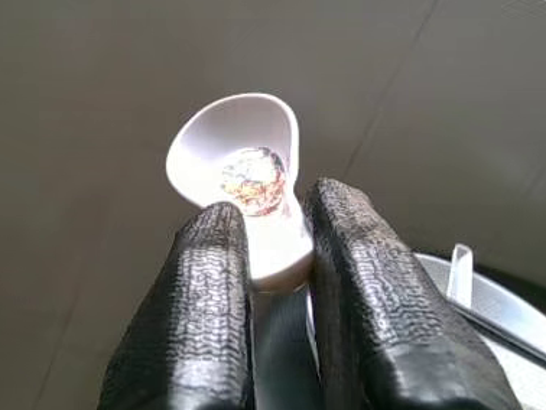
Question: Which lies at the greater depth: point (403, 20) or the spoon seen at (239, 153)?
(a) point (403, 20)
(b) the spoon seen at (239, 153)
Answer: (a)

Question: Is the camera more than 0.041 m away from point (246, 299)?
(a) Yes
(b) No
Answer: (a)

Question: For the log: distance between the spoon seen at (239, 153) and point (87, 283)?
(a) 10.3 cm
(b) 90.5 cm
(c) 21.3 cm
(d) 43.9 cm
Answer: (d)

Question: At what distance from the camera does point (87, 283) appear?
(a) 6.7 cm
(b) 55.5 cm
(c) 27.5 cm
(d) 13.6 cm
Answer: (b)

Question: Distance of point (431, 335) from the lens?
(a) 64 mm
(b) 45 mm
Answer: (a)

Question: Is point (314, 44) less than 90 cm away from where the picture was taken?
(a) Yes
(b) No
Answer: (a)

